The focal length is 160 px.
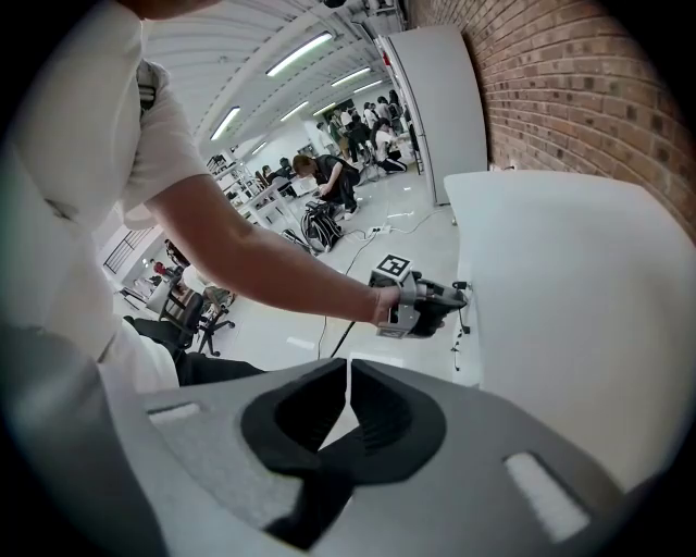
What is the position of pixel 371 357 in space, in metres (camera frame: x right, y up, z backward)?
(0.110, -0.435, -0.842)

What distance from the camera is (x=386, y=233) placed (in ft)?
4.89

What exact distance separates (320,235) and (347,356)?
1.11 m

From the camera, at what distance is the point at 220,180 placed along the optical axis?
12.688 ft

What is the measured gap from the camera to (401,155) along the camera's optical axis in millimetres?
2316

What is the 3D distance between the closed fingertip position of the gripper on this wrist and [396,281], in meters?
0.21

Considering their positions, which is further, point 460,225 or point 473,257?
point 460,225

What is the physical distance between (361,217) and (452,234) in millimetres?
1081

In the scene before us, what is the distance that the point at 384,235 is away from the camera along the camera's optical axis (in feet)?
4.88

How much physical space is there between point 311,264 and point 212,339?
2.29 meters

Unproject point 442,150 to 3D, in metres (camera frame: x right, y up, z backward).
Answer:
(0.744, 1.044, -1.044)

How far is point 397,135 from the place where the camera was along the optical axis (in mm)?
2194

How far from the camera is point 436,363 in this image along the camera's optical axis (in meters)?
0.69

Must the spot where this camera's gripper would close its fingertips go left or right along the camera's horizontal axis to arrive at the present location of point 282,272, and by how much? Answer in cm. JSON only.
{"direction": "left", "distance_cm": 9.0}

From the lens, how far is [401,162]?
2.42 metres

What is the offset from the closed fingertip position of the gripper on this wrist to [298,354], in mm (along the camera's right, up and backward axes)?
(-366, -487, -965)

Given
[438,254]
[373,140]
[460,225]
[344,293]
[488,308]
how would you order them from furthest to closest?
[373,140], [438,254], [344,293], [460,225], [488,308]

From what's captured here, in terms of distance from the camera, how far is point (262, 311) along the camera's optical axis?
154.0 cm

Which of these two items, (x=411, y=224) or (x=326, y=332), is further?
(x=411, y=224)

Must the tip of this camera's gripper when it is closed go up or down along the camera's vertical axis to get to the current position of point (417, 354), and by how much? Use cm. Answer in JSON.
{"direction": "down", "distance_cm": 33.4}

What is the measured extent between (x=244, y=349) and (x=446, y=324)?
1643 millimetres

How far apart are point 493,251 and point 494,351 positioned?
106 millimetres

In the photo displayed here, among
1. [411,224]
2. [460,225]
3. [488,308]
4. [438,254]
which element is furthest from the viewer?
[411,224]

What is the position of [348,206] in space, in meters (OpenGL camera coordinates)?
(-0.034, 0.905, -1.968)

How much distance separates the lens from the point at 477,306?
0.400 ft

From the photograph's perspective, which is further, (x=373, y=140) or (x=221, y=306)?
(x=373, y=140)

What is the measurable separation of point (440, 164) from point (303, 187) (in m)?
3.73
